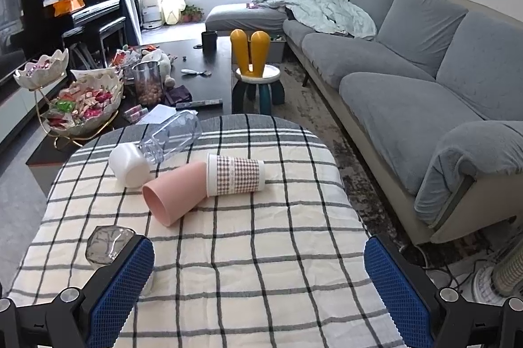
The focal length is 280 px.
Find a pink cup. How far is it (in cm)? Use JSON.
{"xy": [176, 191], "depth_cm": 38.3}
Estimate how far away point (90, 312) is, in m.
0.061
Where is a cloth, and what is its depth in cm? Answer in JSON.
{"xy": [322, 6], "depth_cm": 194.4}
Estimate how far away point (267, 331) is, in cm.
28.2
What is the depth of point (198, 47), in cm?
143.7
